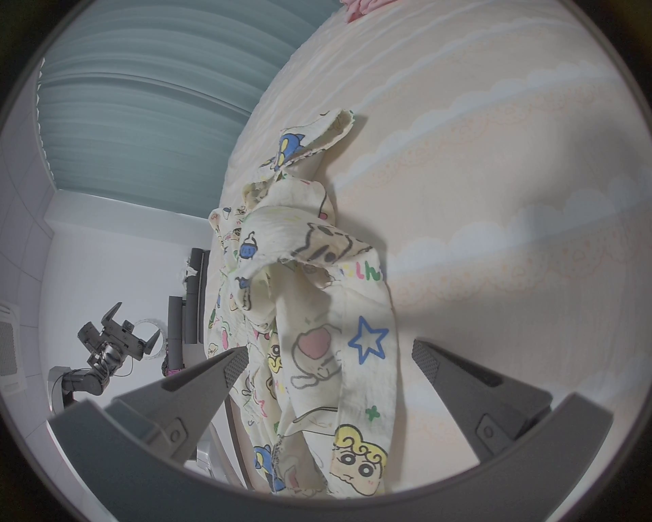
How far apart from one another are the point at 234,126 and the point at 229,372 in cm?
170.0

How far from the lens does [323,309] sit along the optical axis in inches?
4.68

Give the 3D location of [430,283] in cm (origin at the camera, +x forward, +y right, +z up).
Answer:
(7.9, 5.2, -1.1)

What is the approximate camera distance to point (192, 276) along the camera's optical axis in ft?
6.160

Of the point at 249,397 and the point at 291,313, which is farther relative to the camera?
the point at 249,397

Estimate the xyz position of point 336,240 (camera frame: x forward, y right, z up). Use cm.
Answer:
(9.5, 0.6, 1.1)

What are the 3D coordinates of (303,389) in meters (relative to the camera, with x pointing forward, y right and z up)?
(0.088, -0.013, -0.075)

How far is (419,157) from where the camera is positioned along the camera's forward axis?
0.291 feet

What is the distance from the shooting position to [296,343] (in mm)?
102

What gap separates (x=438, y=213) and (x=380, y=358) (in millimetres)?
84

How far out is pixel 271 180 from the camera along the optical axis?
156mm

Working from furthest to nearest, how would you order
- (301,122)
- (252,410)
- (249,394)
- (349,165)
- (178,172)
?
1. (178,172)
2. (301,122)
3. (249,394)
4. (252,410)
5. (349,165)

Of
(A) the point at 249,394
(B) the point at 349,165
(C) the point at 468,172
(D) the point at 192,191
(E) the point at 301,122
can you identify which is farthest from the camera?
(D) the point at 192,191

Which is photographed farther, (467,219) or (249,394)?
(249,394)

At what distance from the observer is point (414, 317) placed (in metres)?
0.082

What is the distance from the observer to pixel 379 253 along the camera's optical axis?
0.104 m

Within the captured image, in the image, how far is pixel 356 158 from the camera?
128 mm

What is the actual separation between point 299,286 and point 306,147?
0.376ft

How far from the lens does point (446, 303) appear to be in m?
0.072

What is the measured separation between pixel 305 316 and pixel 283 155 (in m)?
0.138

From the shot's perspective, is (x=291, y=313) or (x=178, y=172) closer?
(x=291, y=313)

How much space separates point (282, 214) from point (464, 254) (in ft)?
0.342

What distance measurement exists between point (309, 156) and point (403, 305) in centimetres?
13.9
